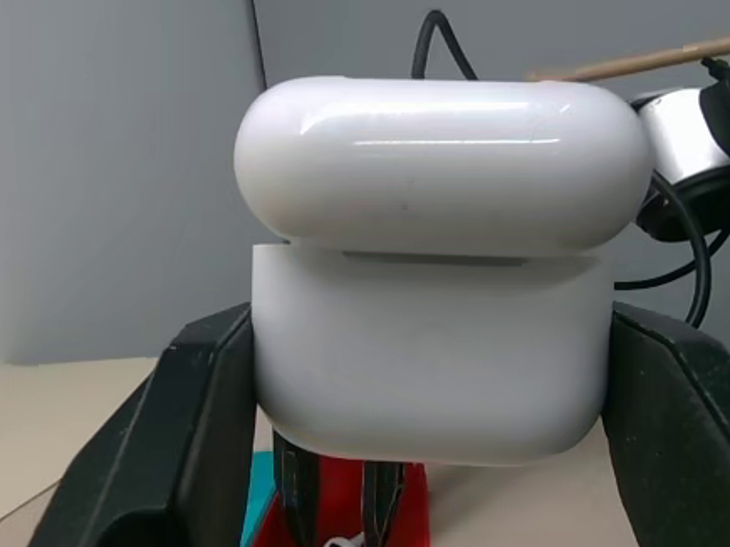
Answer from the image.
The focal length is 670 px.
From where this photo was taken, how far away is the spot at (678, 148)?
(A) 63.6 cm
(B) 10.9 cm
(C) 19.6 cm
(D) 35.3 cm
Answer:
D
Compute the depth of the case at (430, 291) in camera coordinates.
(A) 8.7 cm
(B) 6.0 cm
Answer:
A
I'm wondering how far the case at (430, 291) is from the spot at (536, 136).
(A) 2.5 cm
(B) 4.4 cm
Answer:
A
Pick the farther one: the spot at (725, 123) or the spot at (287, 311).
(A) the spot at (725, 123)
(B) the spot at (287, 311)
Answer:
A
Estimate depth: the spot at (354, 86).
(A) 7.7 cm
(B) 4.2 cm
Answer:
A
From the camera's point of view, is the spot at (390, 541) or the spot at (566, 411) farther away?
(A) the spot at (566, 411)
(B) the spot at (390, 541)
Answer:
B
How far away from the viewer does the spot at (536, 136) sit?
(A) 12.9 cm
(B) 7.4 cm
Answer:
B
